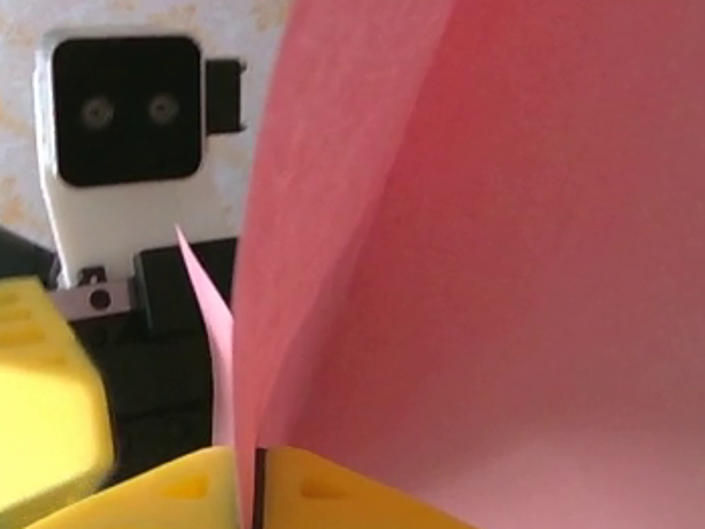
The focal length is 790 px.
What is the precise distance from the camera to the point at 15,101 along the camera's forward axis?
0.655 metres

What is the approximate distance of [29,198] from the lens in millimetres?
685

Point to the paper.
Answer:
[617, 156]

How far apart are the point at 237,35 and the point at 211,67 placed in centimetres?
50.2

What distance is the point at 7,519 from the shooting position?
0.138 m

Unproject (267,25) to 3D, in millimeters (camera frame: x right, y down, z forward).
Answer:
(-76, -216, 693)

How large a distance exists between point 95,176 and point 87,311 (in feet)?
0.123

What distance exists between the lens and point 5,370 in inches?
5.42

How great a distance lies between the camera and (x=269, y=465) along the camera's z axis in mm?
85

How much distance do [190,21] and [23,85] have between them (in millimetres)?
159

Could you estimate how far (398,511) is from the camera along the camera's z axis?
0.077m

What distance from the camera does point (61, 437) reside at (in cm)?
13.6

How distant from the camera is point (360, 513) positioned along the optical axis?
0.076m

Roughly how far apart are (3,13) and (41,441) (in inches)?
23.79

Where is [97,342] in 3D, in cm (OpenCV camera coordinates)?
(-7.1, 2.2, 21.7)
